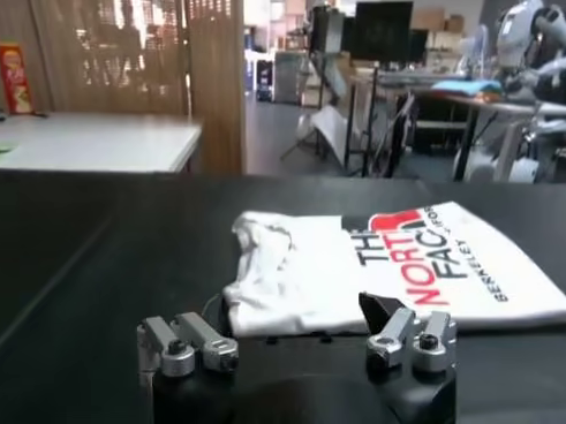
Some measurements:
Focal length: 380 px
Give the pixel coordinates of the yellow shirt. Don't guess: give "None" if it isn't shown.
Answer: None
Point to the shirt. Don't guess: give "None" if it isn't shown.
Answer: <391, 278>
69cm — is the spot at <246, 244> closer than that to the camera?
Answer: Yep
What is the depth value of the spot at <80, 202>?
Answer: 60.0cm
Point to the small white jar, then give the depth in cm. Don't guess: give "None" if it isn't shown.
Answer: None
